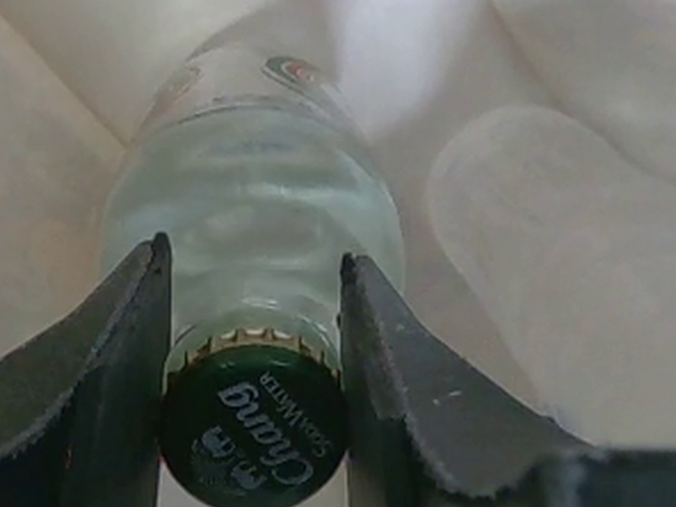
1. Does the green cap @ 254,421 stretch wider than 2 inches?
Nope
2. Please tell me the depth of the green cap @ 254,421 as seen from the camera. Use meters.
About 0.119 meters from the camera.
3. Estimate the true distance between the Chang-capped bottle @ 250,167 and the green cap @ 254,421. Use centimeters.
Estimated: 5.5 centimeters.
